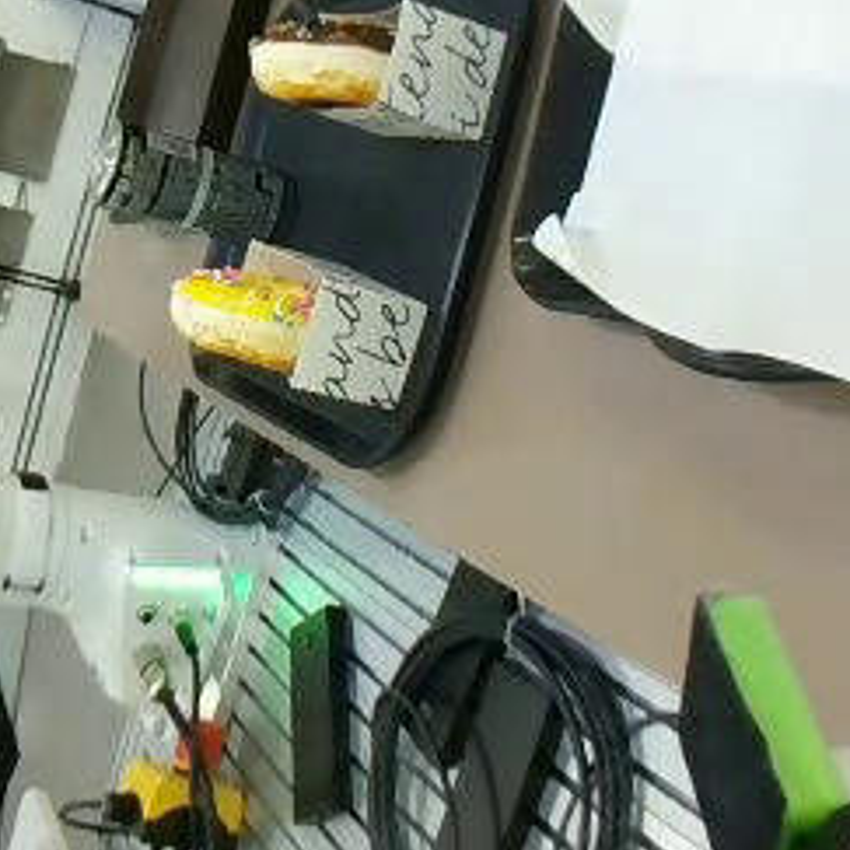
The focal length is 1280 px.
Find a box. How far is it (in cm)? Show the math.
Location: (362, 334)
Opposite edges: (304, 391), (342, 271)
Size in pixels = sqrt((342 - 304)^2 + (391 - 271)^2) = 126 px
Actual size: about 5.8 cm
Distance = focal length * actual size / size in pixels = 1280 * 5.8 / 126 = 58.9 cm
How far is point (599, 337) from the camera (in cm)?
45.7
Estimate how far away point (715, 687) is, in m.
0.119
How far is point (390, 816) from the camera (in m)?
0.738
